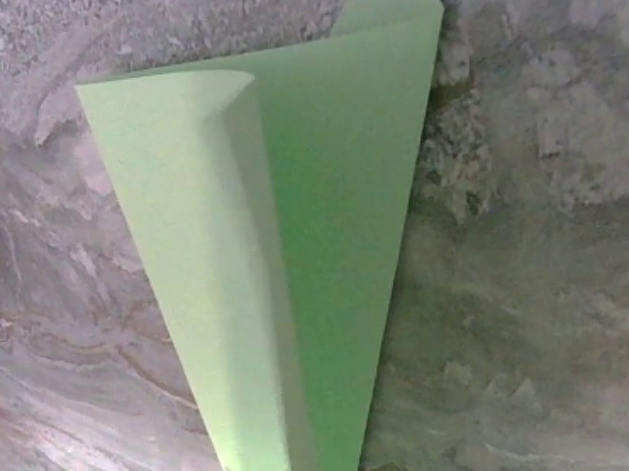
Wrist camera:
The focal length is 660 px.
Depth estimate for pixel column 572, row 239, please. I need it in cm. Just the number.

9

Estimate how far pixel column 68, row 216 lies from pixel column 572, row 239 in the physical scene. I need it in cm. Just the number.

13

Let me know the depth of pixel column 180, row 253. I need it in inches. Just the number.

5

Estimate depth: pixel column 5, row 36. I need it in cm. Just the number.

16

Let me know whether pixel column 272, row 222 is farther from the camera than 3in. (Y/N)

Y

